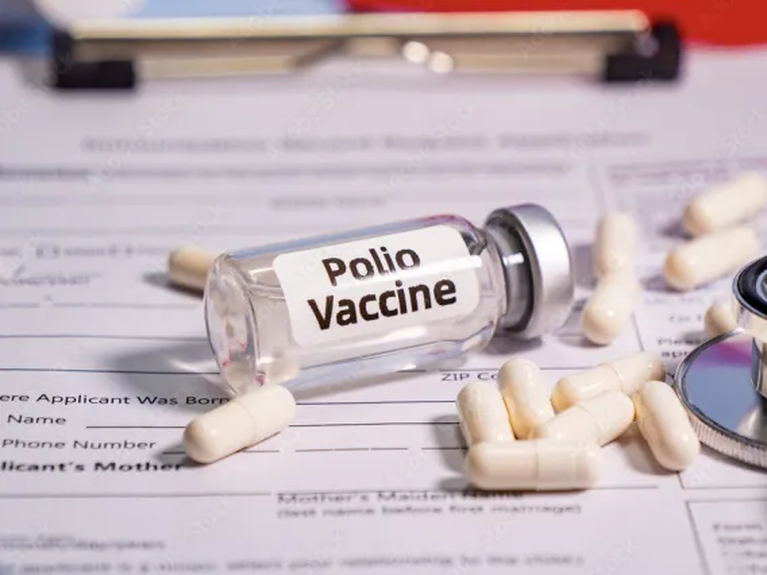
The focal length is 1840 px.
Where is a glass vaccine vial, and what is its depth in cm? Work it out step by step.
Pixel: (384, 298)
Edge pixels: (208, 331), (570, 263)
Apparent size = sqrt((570 - 208)^2 + (331 - 263)^2) = 368 px
Physical size: about 5.4 cm
Distance = focal length * physical size / apparent size = 1840 * 5.4 / 368 = 27.0 cm
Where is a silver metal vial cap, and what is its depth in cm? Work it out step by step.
Pixel: (532, 270)
Edge pixels: (523, 204), (543, 334)
Apparent size = sqrt((543 - 523)^2 + (334 - 204)^2) = 132 px
Physical size: about 2.0 cm
Distance = focal length * physical size / apparent size = 1840 * 2.0 / 132 = 27.9 cm
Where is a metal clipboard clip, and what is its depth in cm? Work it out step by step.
Pixel: (369, 38)
Edge pixels: (56, 49), (677, 43)
Apparent size = sqrt((677 - 56)^2 + (49 - 43)^2) = 621 px
Physical size: about 12.5 cm
Distance = focal length * physical size / apparent size = 1840 * 12.5 / 621 = 37.0 cm
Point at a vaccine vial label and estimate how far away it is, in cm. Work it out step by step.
Pixel: (377, 285)
Edge pixels: (285, 298), (480, 263)
Apparent size = sqrt((480 - 285)^2 + (298 - 263)^2) = 198 px
Physical size: about 2.9 cm
Distance = focal length * physical size / apparent size = 1840 * 2.9 / 198 = 26.9 cm
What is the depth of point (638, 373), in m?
0.27
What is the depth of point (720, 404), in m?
0.26
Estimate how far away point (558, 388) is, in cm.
26.6
